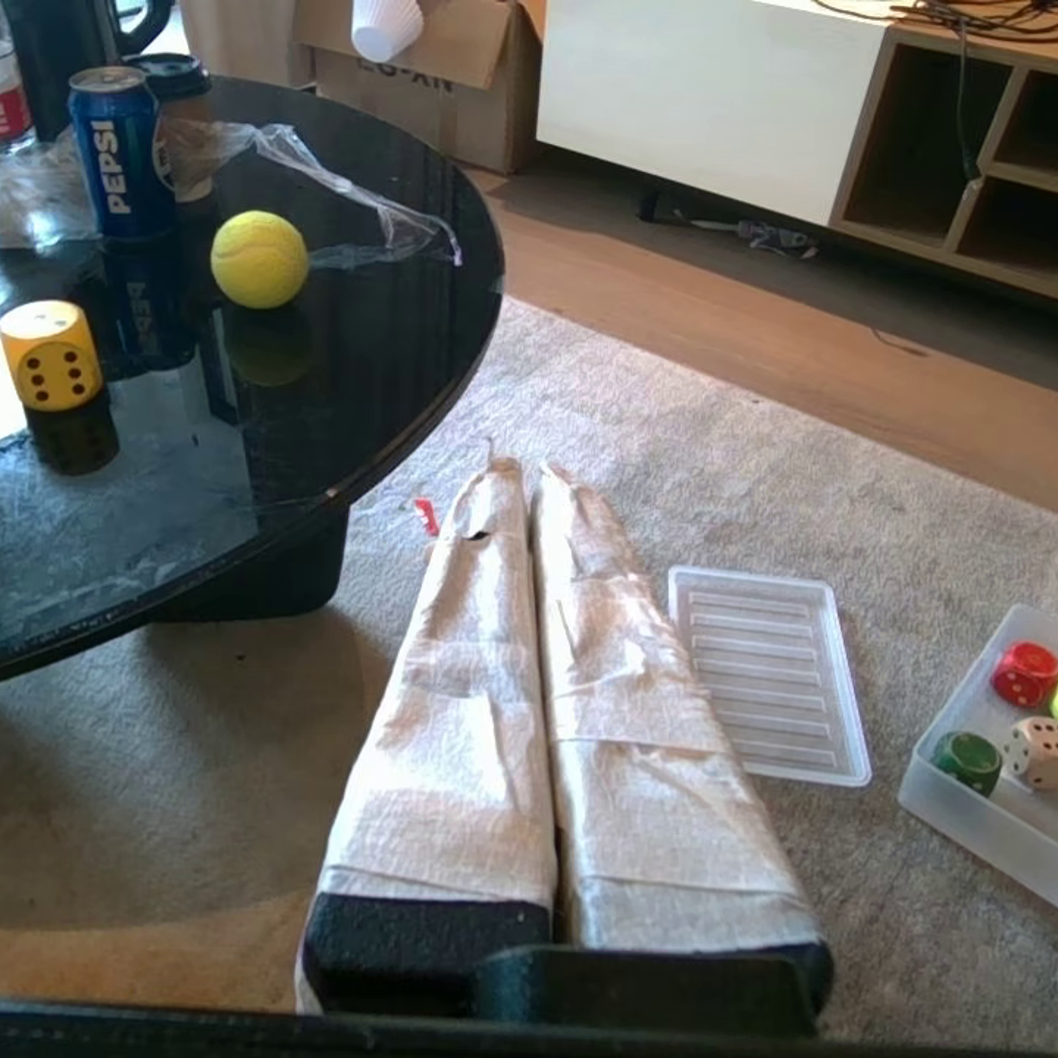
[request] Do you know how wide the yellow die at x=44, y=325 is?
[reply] 4.9 centimeters
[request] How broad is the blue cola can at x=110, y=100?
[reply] 6.1 centimeters
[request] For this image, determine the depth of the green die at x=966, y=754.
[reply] 87.8 centimeters
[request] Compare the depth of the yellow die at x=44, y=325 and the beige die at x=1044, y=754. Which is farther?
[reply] the beige die
